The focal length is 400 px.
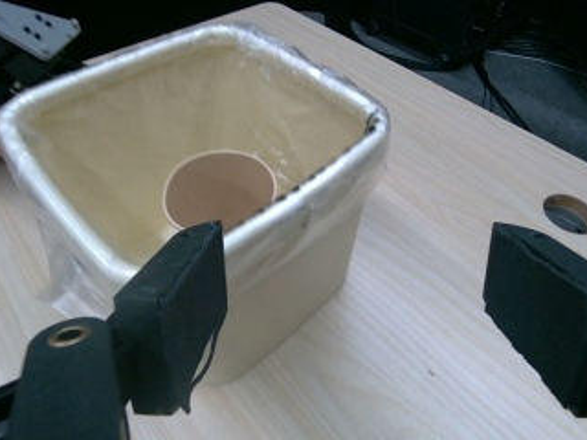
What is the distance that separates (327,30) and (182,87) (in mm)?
371

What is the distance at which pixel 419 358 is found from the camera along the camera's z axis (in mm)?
271

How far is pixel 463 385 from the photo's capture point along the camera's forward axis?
25.8 centimetres

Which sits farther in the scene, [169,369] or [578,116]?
[578,116]

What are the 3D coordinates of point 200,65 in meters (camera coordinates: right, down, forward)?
(-0.063, -0.106, 0.277)

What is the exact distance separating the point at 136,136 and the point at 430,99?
33.8cm

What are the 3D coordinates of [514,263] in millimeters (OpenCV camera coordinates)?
(48, 9, 82)

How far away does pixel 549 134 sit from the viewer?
131.4cm

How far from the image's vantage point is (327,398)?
25.6 cm

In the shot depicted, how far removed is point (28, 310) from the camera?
304mm

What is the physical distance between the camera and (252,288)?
200mm

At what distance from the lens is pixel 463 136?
0.420 m

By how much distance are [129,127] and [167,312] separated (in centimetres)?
23.1

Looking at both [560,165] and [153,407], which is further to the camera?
[560,165]

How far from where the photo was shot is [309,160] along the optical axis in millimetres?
281

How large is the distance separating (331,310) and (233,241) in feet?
0.506

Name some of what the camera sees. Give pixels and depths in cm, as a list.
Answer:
- cup (219, 187): 28.2 cm

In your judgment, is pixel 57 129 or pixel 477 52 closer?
pixel 57 129
